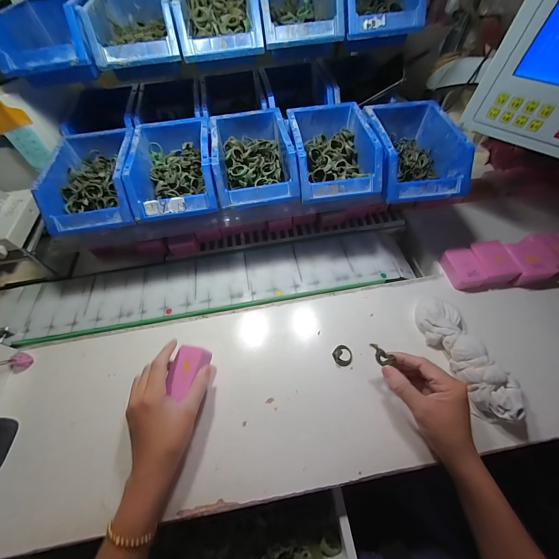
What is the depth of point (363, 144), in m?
0.39
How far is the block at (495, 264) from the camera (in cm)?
45.3
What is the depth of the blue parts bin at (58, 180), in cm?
40.4
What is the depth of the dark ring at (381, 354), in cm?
33.9
